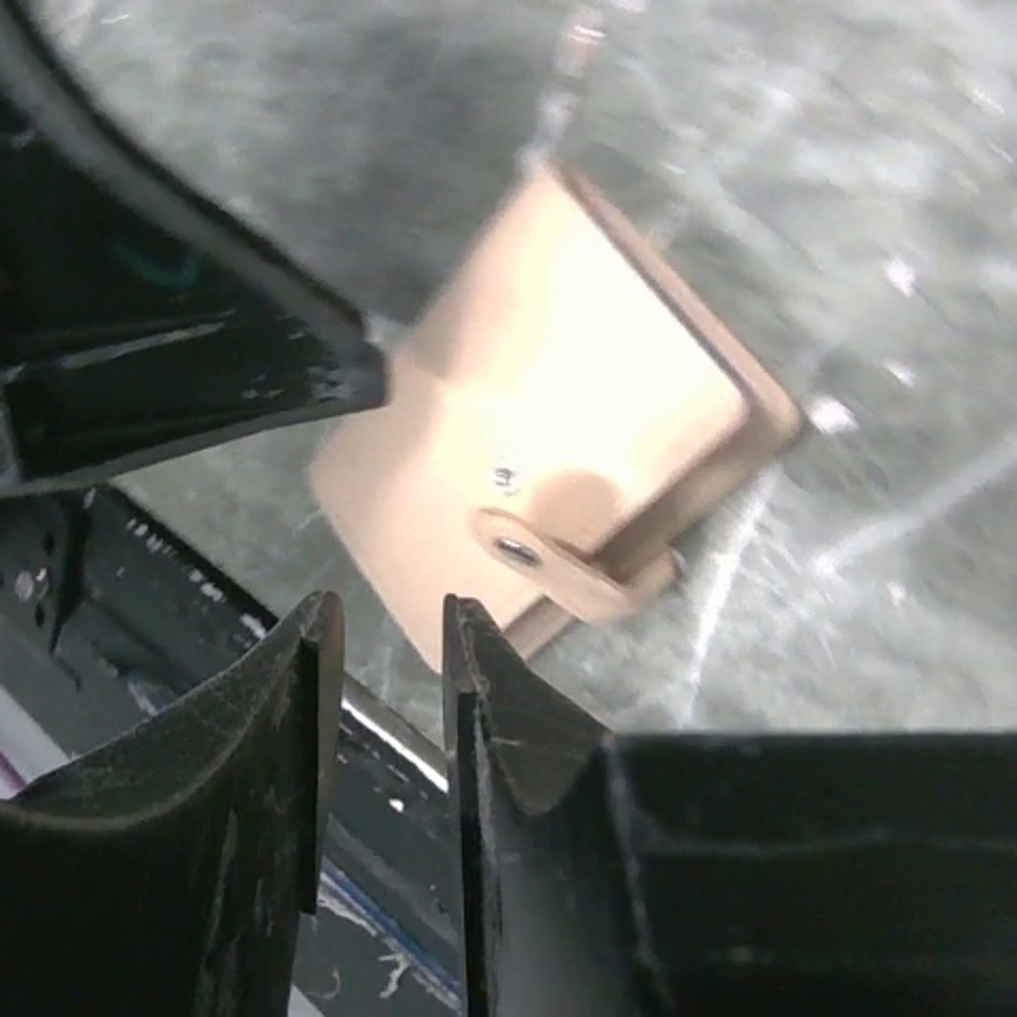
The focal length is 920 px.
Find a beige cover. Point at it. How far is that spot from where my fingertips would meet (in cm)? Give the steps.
Where the fingertips would meet: at (392, 620), depth ≈ 14.9 cm
Beige cover: at (581, 414), depth ≈ 19.8 cm
Forward = object depth - fingertip depth = 19.8 - 14.9 = 4.9 cm
Right of the fingertips ≈ 3.9 cm
Down from the fingertips ≈ -3.8 cm
Straight-line distance = √(forward² + right² + down²) = √(4.9² + 3.9² + (-3.8)²) = 7.3 cm
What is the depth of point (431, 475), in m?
0.221
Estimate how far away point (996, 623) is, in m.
0.175
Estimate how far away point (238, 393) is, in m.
0.190
